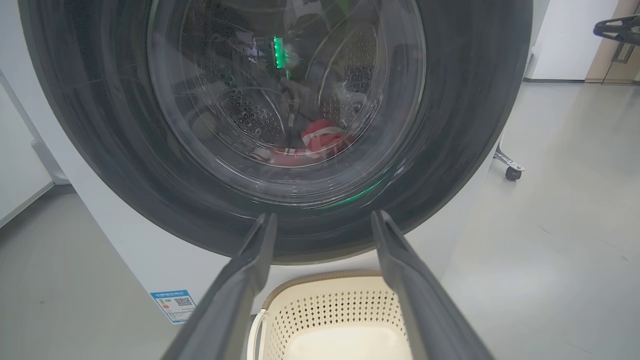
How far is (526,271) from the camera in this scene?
0.752m

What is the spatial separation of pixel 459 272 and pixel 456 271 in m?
0.010

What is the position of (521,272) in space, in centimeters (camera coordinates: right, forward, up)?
(63.6, 74.8, -25.7)

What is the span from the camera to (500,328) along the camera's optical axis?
0.581 metres

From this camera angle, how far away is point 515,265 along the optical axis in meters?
0.768

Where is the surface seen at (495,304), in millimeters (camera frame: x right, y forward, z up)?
(468, 634, -302)

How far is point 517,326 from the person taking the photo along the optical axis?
23.20 inches

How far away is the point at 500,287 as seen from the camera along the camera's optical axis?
684 millimetres

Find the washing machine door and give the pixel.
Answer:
(465, 150)

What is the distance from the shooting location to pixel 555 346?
56.1 centimetres

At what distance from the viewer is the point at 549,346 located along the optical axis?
0.558 m

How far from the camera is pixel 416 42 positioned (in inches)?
10.57
